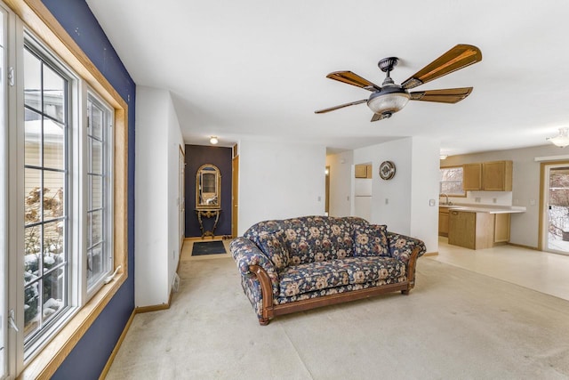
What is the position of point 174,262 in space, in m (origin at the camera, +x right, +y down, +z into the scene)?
(-1.46, 0.97, 3.30)

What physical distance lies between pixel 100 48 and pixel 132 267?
187 cm

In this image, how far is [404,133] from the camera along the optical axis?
14.3 ft

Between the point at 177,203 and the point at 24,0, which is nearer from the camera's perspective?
the point at 24,0

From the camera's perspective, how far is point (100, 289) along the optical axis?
178 cm

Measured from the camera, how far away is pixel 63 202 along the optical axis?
143 centimetres

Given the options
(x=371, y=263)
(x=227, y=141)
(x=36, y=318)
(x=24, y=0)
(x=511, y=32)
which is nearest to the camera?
(x=24, y=0)

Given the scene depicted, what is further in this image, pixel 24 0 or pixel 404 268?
pixel 404 268

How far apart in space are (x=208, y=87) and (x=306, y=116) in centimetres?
142

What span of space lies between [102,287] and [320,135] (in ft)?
13.0

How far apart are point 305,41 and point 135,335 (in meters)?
2.70

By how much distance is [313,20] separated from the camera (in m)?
1.45

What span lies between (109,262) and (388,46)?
2.69m

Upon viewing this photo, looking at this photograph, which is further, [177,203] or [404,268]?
[177,203]

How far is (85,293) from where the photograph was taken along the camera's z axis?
1.55 metres

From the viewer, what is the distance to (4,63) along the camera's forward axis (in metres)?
0.91

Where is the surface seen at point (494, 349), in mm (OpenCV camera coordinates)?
(1707, 1292, 2014)

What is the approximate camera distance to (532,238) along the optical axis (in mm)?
5523

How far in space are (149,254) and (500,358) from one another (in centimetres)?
317

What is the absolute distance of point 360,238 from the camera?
129 inches

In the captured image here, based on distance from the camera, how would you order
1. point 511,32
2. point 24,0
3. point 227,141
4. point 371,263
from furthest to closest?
point 227,141 → point 371,263 → point 511,32 → point 24,0

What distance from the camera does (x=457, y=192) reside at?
7117 millimetres

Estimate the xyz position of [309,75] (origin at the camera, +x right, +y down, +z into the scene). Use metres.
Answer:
(0.22, -1.00, 2.17)
